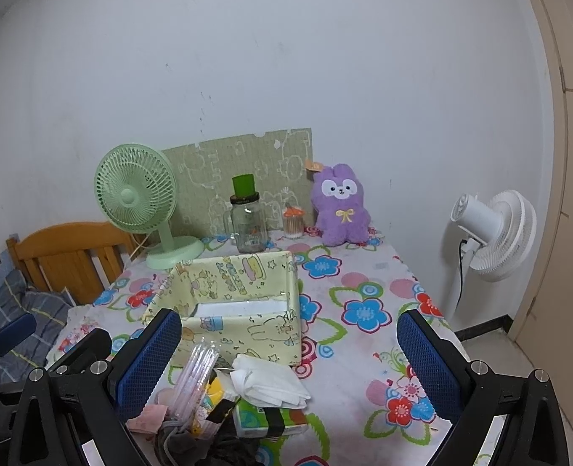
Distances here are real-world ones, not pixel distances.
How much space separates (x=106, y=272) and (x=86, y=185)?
0.32 m

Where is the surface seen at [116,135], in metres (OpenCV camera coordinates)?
(-0.524, -0.303, 0.634)

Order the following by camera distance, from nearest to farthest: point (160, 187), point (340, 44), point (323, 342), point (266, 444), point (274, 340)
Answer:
point (266, 444), point (274, 340), point (323, 342), point (160, 187), point (340, 44)

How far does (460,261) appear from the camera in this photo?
0.63m

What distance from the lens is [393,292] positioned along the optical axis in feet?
1.38

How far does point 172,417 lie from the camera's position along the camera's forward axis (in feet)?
0.67

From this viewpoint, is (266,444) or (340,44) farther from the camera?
(340,44)

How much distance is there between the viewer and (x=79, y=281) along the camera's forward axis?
31.35 inches

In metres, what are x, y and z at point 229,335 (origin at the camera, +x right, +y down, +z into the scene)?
(-0.067, 0.118, 0.278)

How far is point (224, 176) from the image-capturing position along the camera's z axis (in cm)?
70.1

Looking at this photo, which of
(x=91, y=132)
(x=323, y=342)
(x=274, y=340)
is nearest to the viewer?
(x=274, y=340)

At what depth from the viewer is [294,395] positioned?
0.22m

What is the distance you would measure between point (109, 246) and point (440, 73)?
120.8 cm

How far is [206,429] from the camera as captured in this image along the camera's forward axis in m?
0.20

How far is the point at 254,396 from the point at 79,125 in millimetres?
927

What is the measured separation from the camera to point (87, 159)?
652mm

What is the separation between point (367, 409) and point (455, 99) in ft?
2.76

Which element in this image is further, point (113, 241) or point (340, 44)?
point (113, 241)

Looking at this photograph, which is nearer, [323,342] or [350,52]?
[323,342]

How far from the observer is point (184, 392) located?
0.23 metres

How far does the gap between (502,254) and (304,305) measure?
554mm

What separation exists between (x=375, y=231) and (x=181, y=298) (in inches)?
19.86

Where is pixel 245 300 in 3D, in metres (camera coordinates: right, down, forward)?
(-0.070, 0.114, 0.426)
